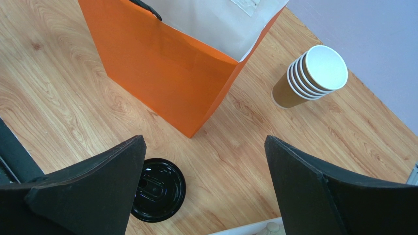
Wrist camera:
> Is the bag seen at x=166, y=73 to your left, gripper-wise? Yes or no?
Yes.
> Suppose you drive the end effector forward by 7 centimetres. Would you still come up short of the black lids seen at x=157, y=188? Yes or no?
No.
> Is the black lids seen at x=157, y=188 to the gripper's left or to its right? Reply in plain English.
Relative to the gripper, the black lids seen at x=157, y=188 is on the left.
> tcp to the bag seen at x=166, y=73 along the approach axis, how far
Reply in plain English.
Ignoring sideways offset, the bag seen at x=166, y=73 is ahead of the fingertips along the tool axis by 11.9 centimetres.
